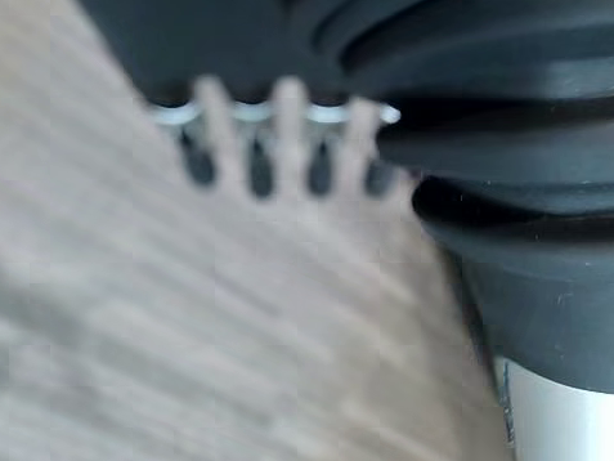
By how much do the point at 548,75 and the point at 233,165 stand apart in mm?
487

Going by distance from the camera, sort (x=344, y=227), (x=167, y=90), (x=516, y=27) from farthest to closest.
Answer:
(x=344, y=227)
(x=167, y=90)
(x=516, y=27)

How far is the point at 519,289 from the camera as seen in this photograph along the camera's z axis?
0.312ft

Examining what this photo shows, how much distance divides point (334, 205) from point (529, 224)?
0.56 m

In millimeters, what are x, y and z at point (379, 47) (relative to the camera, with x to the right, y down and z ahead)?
(13, -33, 76)

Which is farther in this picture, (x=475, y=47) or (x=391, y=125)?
(x=391, y=125)

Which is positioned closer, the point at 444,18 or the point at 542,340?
the point at 444,18

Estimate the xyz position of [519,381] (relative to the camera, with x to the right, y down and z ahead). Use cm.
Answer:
(6.1, 4.4, 11.3)

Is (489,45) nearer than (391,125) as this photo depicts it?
Yes

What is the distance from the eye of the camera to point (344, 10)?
74mm

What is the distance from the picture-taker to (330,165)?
0.14 meters

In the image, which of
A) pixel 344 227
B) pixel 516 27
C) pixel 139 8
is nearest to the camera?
pixel 516 27

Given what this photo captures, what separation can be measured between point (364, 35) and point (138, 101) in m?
0.45

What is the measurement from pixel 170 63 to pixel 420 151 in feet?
0.20

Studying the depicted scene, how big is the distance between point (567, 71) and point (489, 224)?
34 millimetres

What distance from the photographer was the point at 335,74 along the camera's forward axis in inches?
3.82

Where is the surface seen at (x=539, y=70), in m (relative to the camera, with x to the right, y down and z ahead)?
(0.035, -0.024, 0.064)

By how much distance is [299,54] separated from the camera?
0.09m

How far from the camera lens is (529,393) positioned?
11.3 cm

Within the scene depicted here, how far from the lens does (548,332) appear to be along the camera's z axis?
0.10 metres

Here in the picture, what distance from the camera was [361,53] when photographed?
3.15 inches

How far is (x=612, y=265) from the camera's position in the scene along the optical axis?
0.07 m
